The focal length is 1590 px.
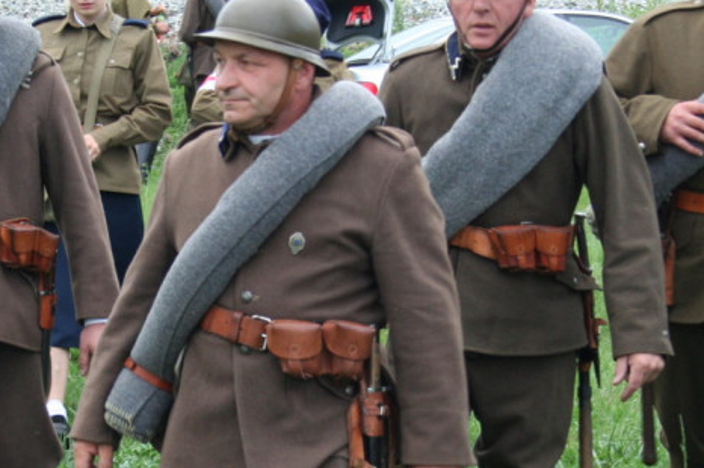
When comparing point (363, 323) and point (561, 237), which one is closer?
point (363, 323)

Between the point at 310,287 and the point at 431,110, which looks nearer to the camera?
the point at 310,287

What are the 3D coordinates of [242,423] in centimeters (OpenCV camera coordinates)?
(-26, 46, 383)

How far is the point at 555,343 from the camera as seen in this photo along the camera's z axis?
472 centimetres

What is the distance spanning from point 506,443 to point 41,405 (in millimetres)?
1469

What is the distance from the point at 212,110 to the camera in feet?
25.4

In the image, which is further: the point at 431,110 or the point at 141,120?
the point at 141,120

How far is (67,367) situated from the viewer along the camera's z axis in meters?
7.87

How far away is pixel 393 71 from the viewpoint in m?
5.06

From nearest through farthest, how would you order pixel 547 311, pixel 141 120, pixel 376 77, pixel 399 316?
pixel 399 316 → pixel 547 311 → pixel 141 120 → pixel 376 77

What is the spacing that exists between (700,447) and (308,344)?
2065 mm

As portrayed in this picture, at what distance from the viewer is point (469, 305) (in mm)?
4725

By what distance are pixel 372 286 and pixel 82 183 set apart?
1473 mm

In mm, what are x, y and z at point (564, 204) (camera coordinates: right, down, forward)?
(627, -86, 4811)

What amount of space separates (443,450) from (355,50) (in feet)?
36.0

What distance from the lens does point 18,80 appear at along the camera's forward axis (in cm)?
492

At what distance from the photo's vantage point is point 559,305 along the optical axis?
15.6 ft

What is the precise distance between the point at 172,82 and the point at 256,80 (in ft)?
55.8

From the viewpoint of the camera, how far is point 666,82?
5.34 meters

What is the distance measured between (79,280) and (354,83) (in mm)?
1402

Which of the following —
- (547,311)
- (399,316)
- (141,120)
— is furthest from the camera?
(141,120)

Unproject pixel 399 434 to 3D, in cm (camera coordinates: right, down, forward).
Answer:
(12, 49, 394)

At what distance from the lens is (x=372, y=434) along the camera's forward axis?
384cm
